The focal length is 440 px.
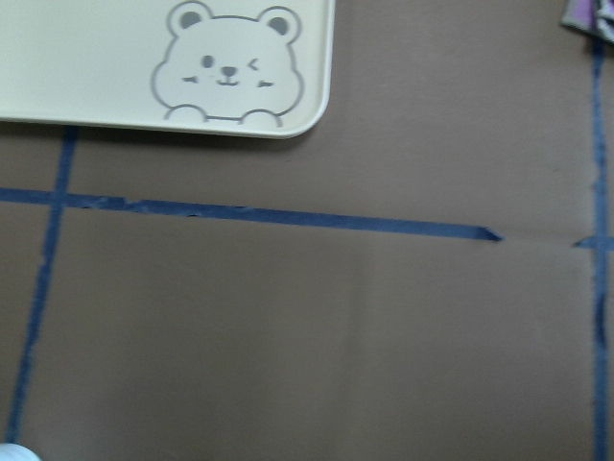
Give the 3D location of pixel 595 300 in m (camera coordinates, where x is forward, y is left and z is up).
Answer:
(0.317, -0.206, -0.051)

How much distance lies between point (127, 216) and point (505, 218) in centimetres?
27.4

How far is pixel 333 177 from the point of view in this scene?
0.33 metres

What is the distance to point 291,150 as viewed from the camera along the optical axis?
32.9 centimetres

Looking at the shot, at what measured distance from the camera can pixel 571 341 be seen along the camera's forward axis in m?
0.31

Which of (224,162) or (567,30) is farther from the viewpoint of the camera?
(567,30)

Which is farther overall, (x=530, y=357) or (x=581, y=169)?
(x=581, y=169)

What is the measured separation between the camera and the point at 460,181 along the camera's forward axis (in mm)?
328

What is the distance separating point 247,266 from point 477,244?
0.17 m

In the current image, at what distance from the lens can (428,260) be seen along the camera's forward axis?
31.8 cm

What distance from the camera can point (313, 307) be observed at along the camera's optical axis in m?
0.31

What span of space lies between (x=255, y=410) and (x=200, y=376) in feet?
0.14

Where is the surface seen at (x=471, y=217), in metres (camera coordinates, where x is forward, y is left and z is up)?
(0.324, -0.119, 0.008)

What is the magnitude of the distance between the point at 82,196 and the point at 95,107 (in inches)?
2.65

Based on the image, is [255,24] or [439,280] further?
[255,24]

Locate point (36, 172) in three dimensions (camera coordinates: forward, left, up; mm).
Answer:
(321, 197, 41)

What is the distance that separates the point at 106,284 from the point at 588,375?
13.46 inches

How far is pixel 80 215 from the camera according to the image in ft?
1.04

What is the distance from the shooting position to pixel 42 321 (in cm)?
30.5

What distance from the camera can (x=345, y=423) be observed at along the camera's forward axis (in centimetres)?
29.9

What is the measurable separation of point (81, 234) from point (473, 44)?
32.8cm
